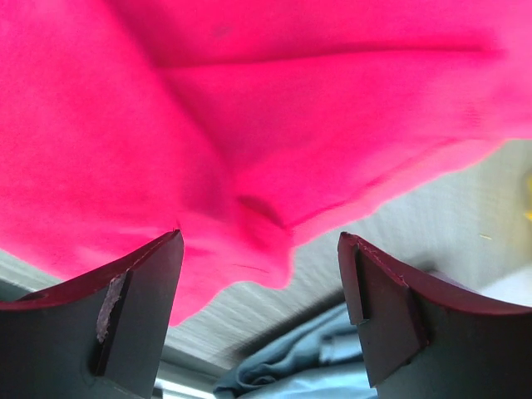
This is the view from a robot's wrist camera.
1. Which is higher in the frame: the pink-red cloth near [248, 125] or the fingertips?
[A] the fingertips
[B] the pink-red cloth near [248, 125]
[B]
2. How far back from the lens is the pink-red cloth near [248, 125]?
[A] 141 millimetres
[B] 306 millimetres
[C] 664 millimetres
[A]
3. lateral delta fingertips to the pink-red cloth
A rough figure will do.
6 millimetres to the left
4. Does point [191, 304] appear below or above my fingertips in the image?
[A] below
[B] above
[A]
